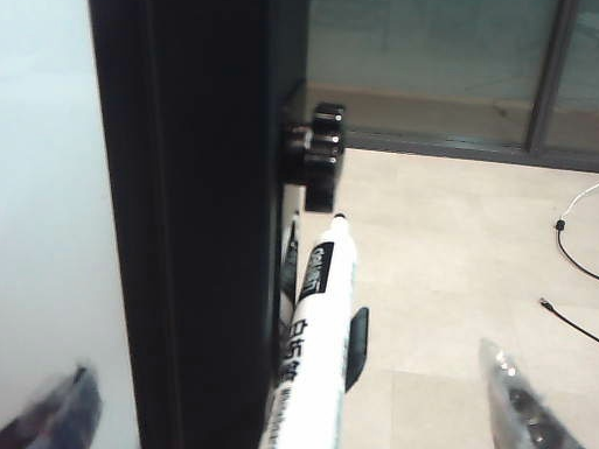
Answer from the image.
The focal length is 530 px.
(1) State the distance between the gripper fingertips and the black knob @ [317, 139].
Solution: 4.3 cm
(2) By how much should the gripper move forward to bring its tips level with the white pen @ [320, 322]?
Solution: 2.6 cm
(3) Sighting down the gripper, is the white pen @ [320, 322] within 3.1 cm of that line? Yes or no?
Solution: Yes
